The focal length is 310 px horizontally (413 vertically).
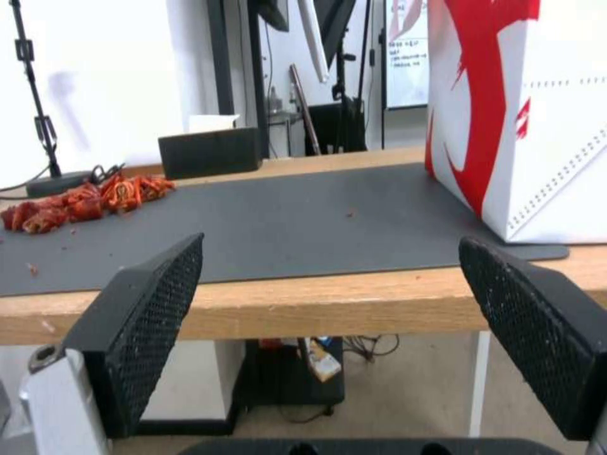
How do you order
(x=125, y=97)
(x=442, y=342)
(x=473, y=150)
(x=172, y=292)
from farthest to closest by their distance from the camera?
(x=442, y=342)
(x=125, y=97)
(x=473, y=150)
(x=172, y=292)

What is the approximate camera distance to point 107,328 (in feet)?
0.238

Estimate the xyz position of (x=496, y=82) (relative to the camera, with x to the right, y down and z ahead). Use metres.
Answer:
(0.157, -0.089, 0.250)

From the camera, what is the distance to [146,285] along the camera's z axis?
0.086 meters

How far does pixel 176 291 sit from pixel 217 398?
1129mm

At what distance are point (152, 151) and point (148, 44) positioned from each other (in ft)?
0.706

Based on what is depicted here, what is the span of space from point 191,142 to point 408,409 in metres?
1.037

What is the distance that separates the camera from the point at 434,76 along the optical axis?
0.365 m

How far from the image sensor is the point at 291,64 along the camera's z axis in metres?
2.660

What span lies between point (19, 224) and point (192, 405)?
830mm

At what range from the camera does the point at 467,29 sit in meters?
0.282

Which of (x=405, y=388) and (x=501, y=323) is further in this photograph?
(x=405, y=388)

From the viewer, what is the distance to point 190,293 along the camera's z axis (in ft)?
0.358

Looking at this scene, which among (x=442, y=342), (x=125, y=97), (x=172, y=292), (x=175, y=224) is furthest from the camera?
(x=442, y=342)

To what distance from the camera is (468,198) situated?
31.3 cm

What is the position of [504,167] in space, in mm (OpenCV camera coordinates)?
(160, -36, 244)

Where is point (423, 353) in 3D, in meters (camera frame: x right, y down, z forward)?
(0.545, 0.432, 1.399)

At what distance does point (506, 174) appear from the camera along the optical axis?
242 millimetres

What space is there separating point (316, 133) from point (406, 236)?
100.64 inches

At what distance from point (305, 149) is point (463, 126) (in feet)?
8.192

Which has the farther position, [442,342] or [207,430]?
[442,342]

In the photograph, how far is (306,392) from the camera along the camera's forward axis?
1.160 metres

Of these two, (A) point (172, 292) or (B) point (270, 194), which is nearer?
(A) point (172, 292)
